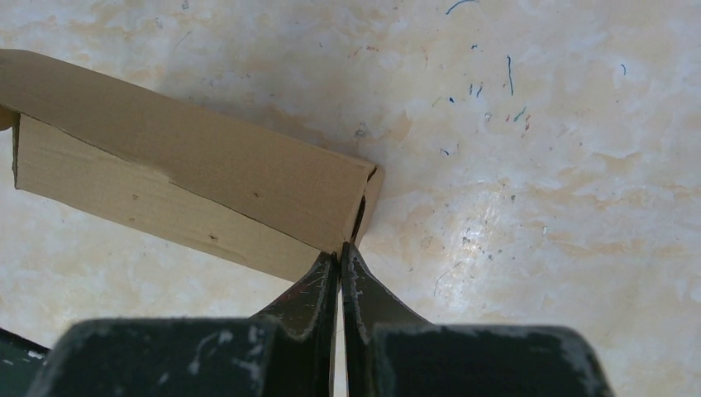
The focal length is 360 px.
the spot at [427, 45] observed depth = 9.1 inches
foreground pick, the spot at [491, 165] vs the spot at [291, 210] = the spot at [291, 210]
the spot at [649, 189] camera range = 8.8 inches
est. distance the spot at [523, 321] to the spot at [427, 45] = 7.8 inches
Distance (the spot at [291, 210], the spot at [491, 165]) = 6.3 inches
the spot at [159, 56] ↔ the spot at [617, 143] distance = 12.5 inches
